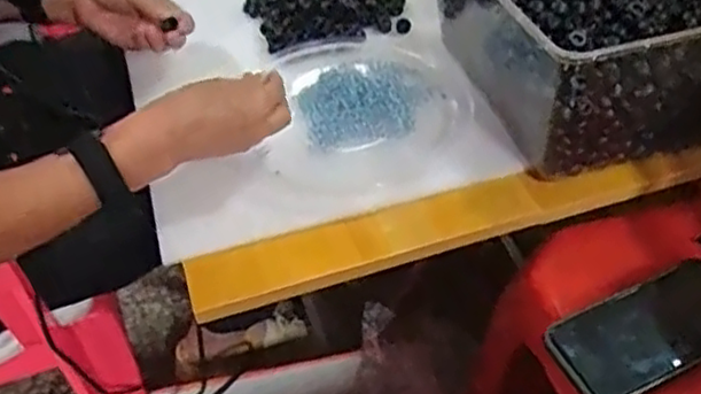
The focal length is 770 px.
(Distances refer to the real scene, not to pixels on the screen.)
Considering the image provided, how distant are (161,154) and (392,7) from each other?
15.28 inches

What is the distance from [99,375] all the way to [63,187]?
0.37 metres

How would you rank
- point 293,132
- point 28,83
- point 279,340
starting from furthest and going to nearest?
point 279,340, point 28,83, point 293,132

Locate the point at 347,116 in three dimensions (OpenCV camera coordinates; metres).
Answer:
(-0.003, -0.077, 0.744)

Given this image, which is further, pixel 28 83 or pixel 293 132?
pixel 28 83

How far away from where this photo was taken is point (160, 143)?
606 mm

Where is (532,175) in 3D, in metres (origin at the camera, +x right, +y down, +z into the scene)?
(0.164, -0.020, 0.690)

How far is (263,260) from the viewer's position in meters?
0.67

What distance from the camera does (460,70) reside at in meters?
0.79

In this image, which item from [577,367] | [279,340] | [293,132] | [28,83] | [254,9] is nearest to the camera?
[577,367]

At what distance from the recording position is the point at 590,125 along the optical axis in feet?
2.08

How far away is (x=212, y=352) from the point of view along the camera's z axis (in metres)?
1.08

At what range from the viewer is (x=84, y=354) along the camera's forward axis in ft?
2.77

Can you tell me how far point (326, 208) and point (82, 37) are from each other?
37.8cm

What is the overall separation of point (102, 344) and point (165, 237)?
26.1cm

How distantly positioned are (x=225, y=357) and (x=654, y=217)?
0.63m

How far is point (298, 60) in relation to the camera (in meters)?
0.82

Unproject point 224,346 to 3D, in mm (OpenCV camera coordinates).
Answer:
(-174, 207, 1078)

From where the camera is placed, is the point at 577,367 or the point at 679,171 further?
the point at 679,171

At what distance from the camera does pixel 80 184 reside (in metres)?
0.58

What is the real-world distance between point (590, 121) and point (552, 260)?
130 mm

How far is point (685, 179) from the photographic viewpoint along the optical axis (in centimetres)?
69.5

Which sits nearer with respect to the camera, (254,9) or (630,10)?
(630,10)
